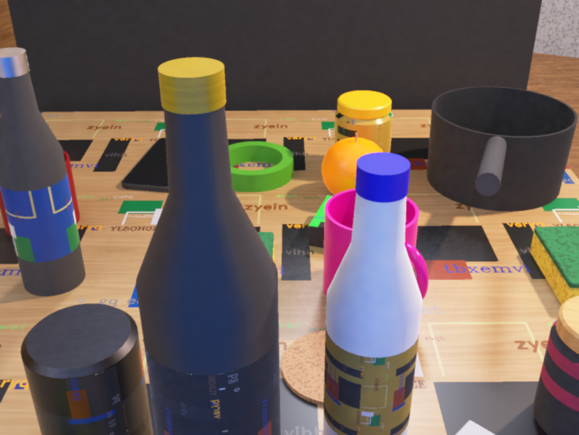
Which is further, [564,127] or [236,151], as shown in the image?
[236,151]

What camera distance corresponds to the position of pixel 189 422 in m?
0.38

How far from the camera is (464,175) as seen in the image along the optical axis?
0.81 meters

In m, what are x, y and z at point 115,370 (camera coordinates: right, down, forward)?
(-0.109, 0.096, 0.431)

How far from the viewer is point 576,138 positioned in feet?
8.30

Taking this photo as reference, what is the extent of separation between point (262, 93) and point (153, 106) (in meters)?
0.18

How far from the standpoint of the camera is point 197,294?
1.104 ft

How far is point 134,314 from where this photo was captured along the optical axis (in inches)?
25.32

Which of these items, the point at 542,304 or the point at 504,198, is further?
the point at 504,198

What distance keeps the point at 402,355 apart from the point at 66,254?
370mm

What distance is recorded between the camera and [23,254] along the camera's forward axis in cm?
64.7

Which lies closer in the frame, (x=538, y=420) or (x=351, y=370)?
(x=351, y=370)

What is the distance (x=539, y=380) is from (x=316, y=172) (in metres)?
0.45

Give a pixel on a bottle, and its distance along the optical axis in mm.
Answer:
(373, 310), 406 mm

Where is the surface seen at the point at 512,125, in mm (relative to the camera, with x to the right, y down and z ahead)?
(298, -122, 918)

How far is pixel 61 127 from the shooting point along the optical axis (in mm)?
1038

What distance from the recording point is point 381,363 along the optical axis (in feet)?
1.38

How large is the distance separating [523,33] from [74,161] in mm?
697
